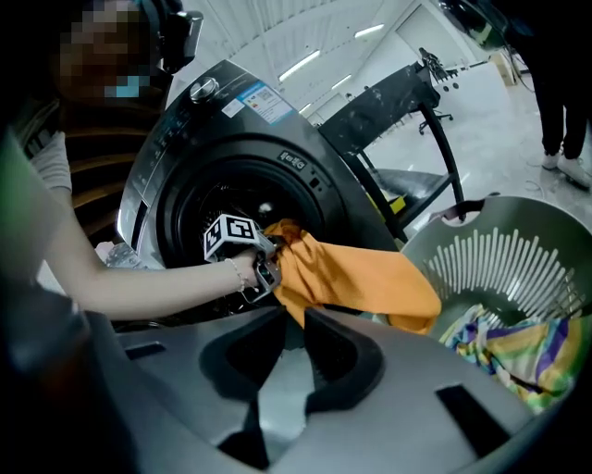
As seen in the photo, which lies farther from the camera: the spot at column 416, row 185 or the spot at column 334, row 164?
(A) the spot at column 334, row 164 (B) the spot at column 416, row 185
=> B
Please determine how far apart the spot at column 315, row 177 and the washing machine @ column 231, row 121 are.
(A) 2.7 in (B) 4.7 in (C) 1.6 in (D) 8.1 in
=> D
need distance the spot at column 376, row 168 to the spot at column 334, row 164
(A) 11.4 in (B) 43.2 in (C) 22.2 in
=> B
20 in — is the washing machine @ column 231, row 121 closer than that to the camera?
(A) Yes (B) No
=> A
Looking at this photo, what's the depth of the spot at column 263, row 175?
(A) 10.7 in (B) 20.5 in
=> A
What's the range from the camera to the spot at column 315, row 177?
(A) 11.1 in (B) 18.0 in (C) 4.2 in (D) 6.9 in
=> A
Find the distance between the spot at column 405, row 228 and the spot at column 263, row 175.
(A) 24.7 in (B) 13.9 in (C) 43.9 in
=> A
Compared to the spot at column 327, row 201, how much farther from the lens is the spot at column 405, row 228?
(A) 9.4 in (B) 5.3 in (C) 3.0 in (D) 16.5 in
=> A
